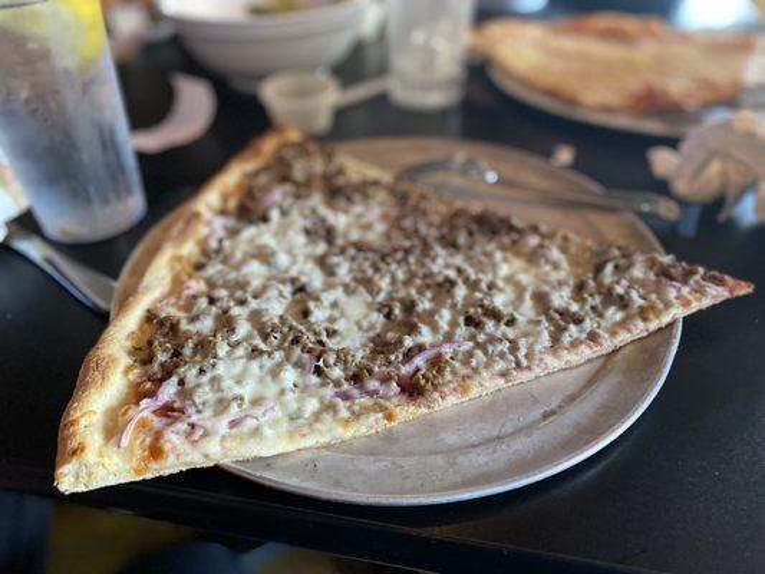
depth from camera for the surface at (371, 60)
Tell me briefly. From the lens, the surface at (371, 60) is about 0.854 meters away.
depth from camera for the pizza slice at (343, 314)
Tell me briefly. From the lens, the pizza slice at (343, 314) is about 0.526 meters away.
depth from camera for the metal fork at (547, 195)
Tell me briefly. From the lens, the metal fork at (547, 195) is about 0.629 meters away.
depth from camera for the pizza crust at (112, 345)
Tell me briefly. From the lens, the pizza crust at (112, 345) is about 0.497 meters away.
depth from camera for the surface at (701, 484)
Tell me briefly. From the lens, the surface at (701, 484) is about 0.461 meters away.
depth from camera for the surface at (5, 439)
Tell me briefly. From the lens, the surface at (5, 439) is about 0.480 meters away.
